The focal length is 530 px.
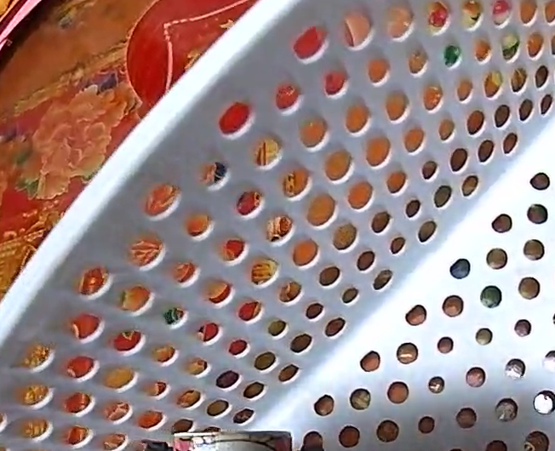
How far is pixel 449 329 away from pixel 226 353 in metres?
0.079

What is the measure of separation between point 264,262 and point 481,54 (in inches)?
3.64

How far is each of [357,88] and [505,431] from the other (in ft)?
0.390

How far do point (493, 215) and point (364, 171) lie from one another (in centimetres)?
6.7

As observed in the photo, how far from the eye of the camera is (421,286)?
0.184 meters

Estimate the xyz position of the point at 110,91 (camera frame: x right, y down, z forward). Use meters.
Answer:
(-0.108, -0.092, 0.329)

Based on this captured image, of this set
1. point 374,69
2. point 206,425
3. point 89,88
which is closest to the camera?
point 374,69

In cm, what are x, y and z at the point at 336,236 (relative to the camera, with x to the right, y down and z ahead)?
(1.8, 0.3, 15.9)

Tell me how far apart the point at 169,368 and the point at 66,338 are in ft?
0.129

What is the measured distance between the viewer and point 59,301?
0.347 feet

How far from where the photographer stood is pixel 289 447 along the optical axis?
0.114 meters

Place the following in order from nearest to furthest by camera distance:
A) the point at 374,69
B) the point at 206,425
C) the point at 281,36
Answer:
the point at 281,36, the point at 374,69, the point at 206,425

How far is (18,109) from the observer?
38.0 cm

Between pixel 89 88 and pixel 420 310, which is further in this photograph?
pixel 89 88

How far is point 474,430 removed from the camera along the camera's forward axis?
159 mm

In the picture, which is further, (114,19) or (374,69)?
(114,19)

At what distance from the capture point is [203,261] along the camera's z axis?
13.0 cm

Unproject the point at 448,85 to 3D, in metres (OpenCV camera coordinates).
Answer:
(0.049, -0.042, 0.143)

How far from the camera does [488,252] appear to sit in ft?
0.587

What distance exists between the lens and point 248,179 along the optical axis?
123 millimetres

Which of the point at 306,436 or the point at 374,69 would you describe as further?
the point at 306,436

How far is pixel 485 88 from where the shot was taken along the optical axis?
15.8cm
